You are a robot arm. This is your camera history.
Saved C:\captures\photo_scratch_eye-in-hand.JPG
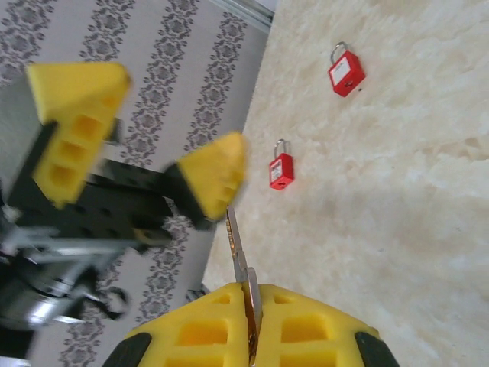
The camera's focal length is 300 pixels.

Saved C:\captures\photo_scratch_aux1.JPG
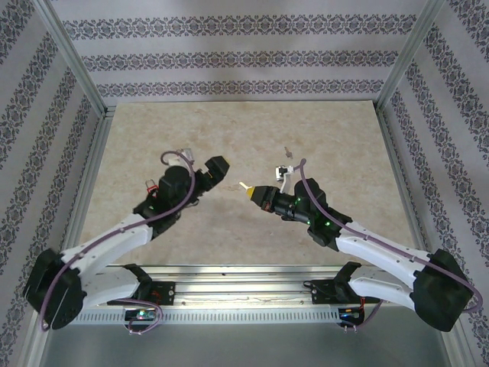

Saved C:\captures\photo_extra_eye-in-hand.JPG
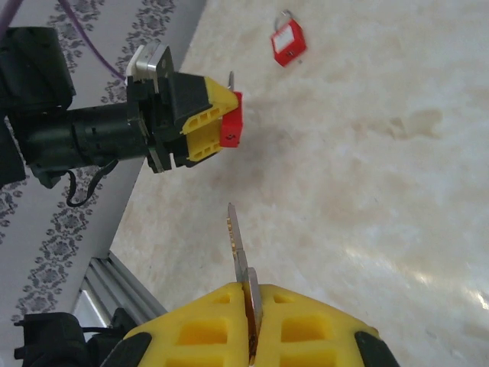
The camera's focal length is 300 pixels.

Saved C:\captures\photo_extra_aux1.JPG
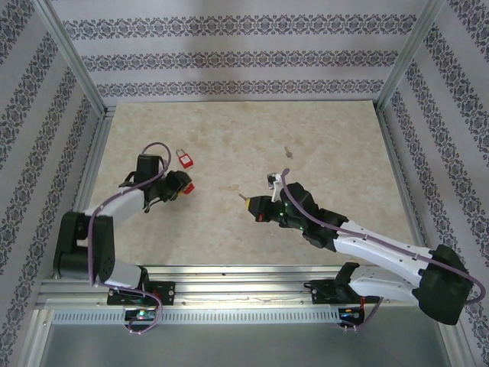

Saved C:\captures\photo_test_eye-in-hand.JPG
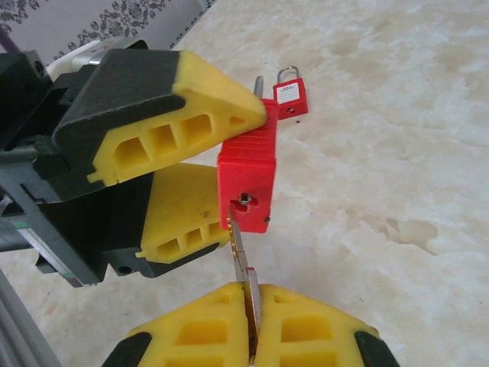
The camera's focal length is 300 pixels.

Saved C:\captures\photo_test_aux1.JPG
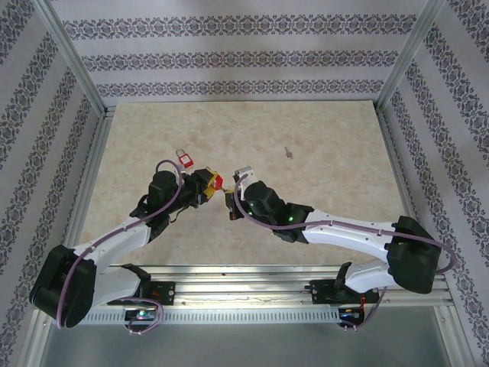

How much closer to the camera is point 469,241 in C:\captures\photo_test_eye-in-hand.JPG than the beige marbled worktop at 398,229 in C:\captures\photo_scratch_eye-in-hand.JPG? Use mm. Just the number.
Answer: 48
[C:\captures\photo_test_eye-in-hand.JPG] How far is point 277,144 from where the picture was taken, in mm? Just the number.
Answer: 360
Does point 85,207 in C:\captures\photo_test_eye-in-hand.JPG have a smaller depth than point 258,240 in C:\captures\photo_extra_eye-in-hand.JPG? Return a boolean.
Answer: True
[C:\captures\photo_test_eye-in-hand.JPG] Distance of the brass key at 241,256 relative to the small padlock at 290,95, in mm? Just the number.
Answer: 308
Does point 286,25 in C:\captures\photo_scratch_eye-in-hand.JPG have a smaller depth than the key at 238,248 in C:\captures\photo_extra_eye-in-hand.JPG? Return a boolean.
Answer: False
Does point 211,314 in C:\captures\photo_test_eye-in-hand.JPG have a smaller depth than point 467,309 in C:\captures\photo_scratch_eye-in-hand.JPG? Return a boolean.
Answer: True
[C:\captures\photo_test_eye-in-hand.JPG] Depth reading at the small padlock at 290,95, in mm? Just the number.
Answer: 367
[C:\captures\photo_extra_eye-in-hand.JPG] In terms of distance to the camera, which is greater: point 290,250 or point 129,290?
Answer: point 129,290
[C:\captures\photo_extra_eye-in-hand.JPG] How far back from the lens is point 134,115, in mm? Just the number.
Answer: 250
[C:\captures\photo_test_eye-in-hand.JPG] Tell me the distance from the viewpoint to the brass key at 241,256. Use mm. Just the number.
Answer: 94
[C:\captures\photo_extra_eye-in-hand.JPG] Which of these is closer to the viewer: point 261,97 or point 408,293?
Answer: point 408,293
